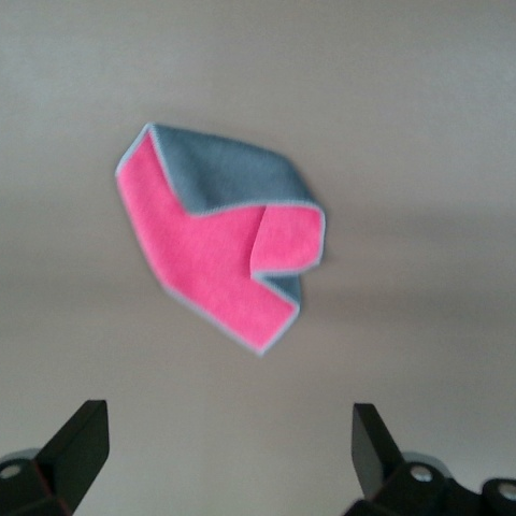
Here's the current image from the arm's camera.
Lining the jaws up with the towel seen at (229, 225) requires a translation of 2 cm left and 6 cm up.
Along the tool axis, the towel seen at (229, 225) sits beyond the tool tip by 28 cm.
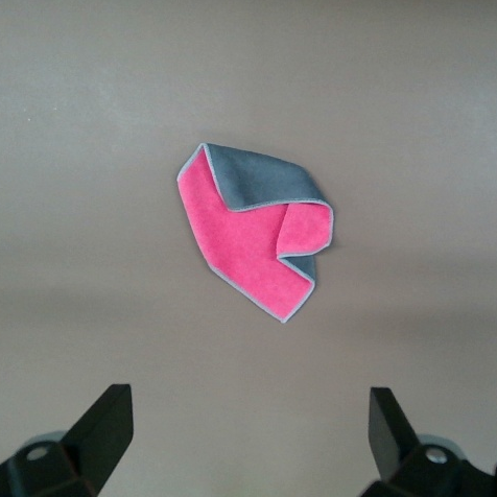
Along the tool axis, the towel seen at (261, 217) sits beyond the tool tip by 40 cm.
